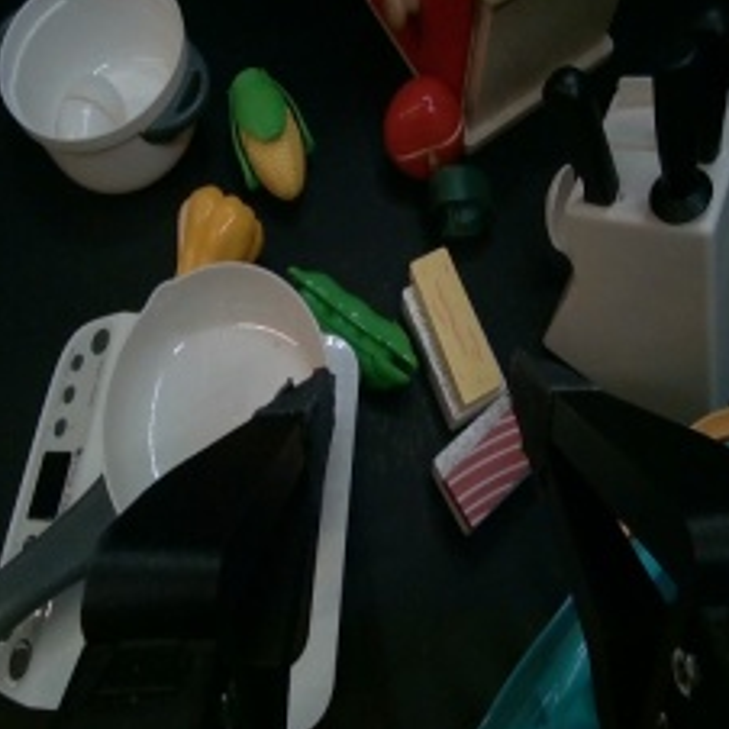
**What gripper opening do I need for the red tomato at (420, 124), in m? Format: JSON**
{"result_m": 0.05}

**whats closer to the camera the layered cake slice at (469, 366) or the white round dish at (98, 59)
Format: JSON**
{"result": "layered cake slice"}

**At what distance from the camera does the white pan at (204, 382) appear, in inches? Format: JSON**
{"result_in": 11}

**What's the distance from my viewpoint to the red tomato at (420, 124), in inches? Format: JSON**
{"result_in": 13}

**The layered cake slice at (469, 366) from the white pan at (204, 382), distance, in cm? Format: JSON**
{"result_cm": 14}

